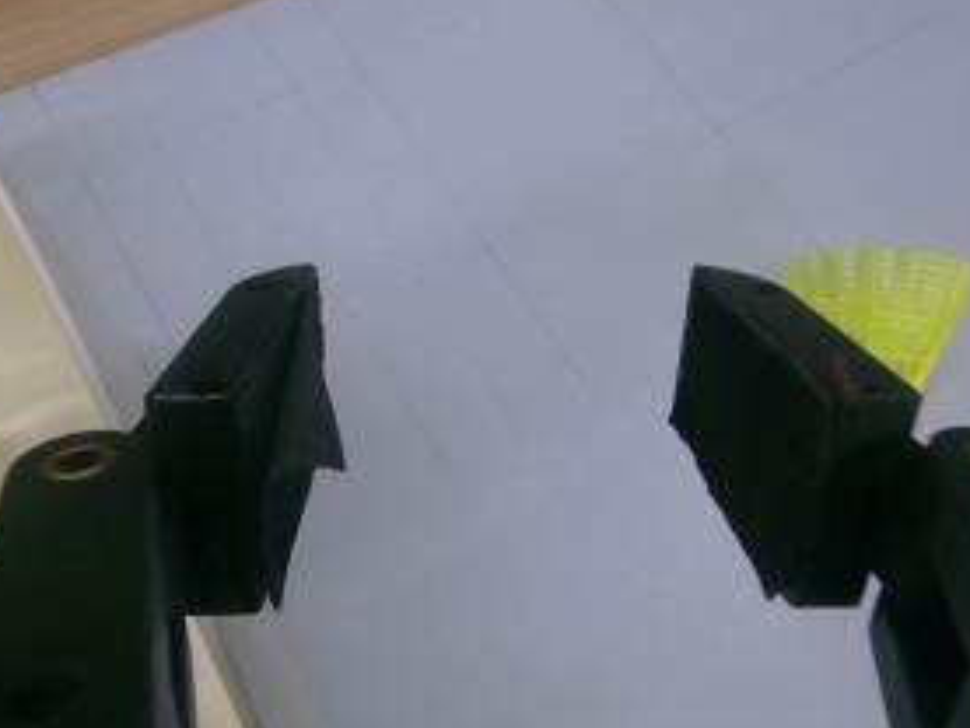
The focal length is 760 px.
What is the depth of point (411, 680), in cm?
24.0
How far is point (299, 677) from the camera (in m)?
0.24
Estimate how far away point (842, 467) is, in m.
0.08
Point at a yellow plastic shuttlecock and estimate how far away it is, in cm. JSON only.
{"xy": [894, 295], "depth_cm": 24.9}
